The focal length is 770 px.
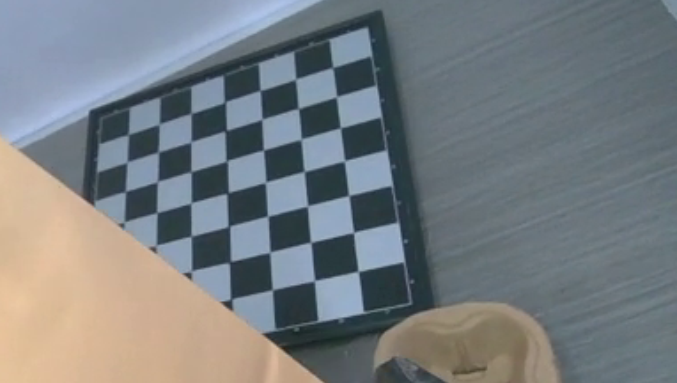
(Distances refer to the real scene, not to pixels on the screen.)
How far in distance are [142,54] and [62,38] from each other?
89 millimetres

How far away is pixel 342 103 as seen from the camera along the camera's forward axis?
27.71 inches

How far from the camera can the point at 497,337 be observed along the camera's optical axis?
1.644 ft

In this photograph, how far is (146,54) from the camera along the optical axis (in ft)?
2.742

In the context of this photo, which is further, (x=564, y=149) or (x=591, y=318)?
(x=564, y=149)

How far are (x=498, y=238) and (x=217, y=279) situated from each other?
22.5cm

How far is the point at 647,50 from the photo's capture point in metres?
0.669

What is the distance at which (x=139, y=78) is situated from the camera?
84.0cm

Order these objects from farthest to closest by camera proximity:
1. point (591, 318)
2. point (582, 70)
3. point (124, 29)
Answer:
point (124, 29)
point (582, 70)
point (591, 318)

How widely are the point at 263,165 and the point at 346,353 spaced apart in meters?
0.192

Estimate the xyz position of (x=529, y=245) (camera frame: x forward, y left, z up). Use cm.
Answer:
(60.4, -13.7, -4.2)

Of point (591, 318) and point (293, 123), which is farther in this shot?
point (293, 123)

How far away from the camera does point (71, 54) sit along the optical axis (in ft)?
2.642

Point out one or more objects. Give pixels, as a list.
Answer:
- bag [165, 373]

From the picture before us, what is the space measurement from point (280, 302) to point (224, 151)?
6.82 inches

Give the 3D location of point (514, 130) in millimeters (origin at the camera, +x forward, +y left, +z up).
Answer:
(661, -136, 46)

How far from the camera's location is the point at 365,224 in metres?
0.630

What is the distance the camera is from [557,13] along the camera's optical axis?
71.4cm
